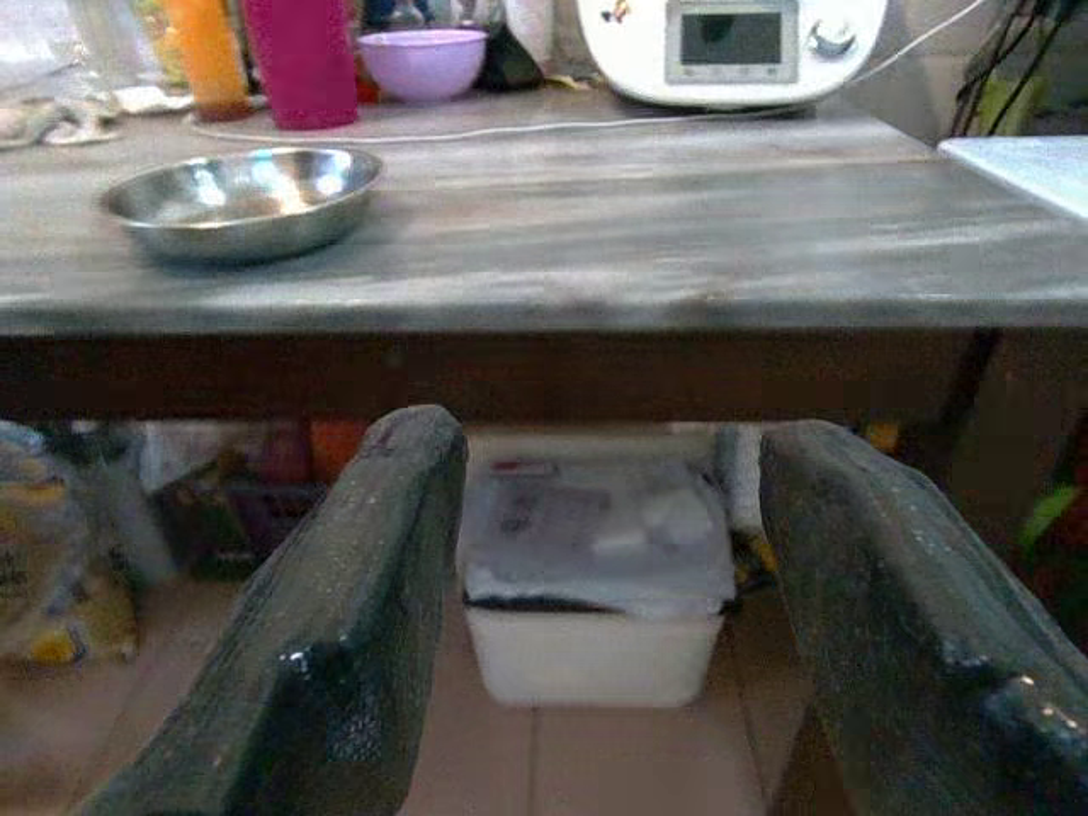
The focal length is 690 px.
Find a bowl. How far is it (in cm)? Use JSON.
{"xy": [242, 198], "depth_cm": 43.0}
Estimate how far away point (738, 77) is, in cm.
62.4
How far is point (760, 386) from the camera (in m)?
0.358
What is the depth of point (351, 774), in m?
0.061
